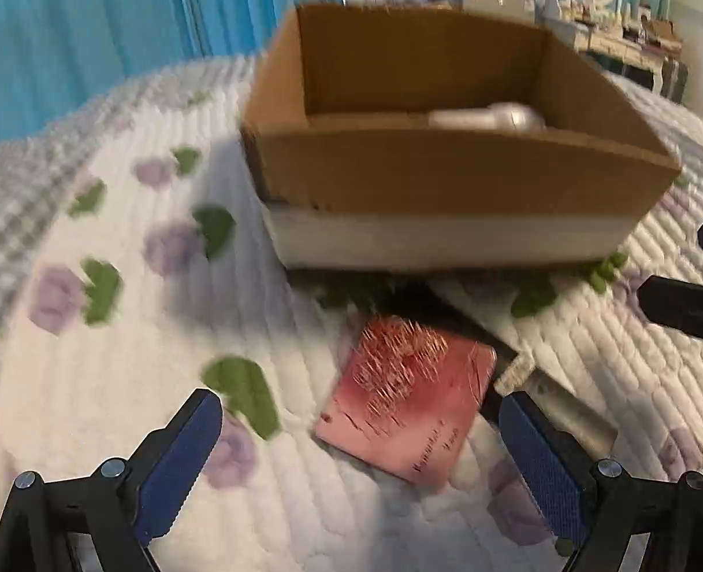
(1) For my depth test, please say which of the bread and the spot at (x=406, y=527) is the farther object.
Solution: Not in frame
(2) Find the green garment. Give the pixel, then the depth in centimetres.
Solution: No green garment in view
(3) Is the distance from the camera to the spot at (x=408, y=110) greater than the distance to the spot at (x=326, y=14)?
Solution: Yep
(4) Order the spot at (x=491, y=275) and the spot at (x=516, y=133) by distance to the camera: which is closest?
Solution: spot at (x=516, y=133)
